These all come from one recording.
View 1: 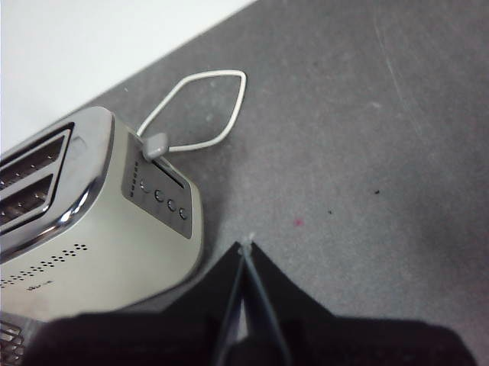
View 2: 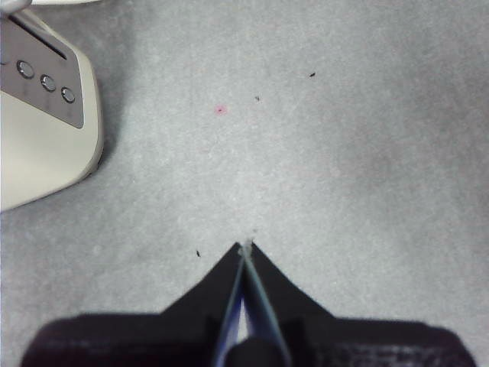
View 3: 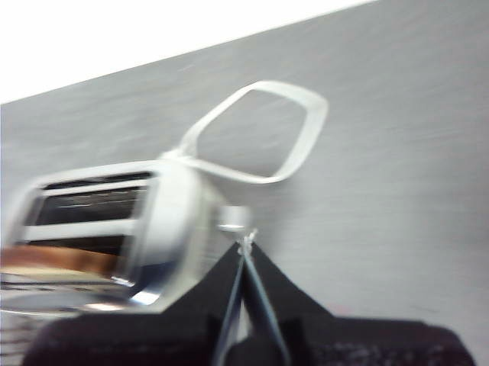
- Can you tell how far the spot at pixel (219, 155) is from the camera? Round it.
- 57 centimeters
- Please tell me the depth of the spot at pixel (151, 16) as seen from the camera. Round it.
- 67 centimeters
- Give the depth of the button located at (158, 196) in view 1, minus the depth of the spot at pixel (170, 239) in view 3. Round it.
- 5 centimeters
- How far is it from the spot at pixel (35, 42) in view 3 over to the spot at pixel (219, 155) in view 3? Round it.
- 52 centimeters
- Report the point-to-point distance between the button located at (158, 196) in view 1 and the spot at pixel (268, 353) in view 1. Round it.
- 29 centimeters
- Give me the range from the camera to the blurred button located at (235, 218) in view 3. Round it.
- 34 centimeters
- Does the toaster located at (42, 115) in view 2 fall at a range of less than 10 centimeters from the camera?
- nope
